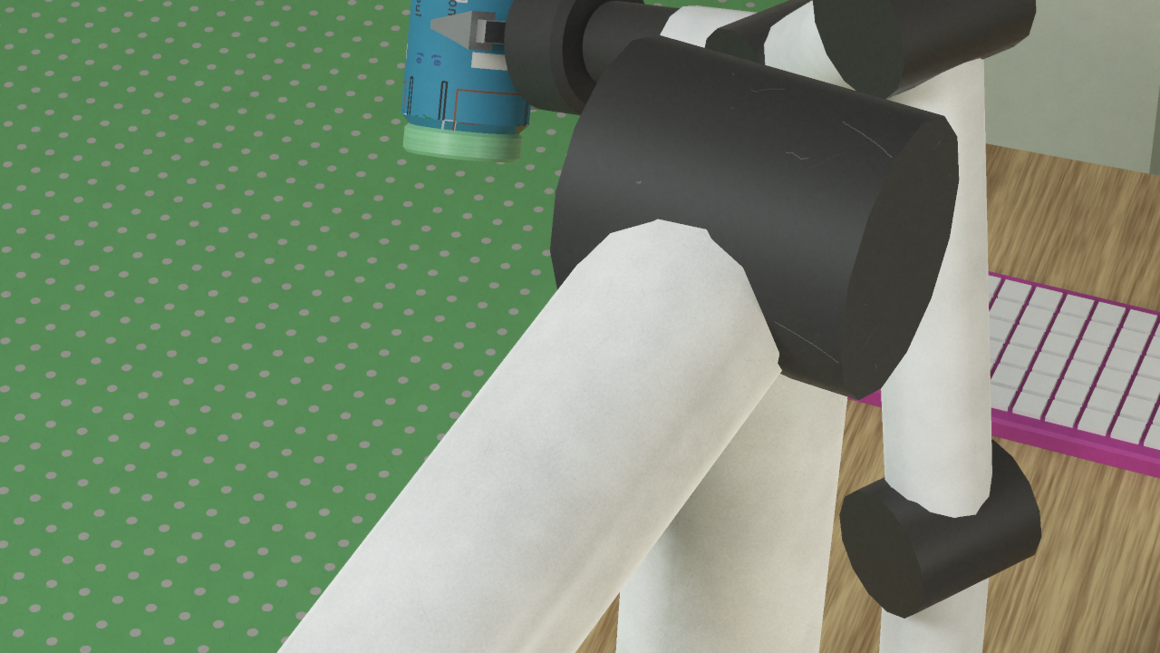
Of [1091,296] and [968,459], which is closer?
[968,459]

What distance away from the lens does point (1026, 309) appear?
6.195 feet

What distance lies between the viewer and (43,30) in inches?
130.55

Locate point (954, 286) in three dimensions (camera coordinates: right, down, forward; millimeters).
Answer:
(162, -17, 1394)

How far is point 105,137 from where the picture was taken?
316.9 cm

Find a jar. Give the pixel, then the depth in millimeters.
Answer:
(459, 91), 1695 millimeters

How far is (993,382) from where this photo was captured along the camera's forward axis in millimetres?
1839

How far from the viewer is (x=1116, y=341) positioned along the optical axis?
1.864m

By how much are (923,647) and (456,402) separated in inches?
54.01

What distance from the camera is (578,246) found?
1030mm

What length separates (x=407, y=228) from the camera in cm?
304.8

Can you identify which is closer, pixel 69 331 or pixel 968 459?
pixel 968 459

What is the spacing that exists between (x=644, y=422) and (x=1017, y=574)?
793mm

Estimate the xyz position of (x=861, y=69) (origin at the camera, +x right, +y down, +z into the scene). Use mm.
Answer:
(117, -107, 1339)

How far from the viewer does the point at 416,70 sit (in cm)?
170.8

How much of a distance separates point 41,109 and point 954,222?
1.967 metres

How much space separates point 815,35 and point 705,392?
46.9 cm
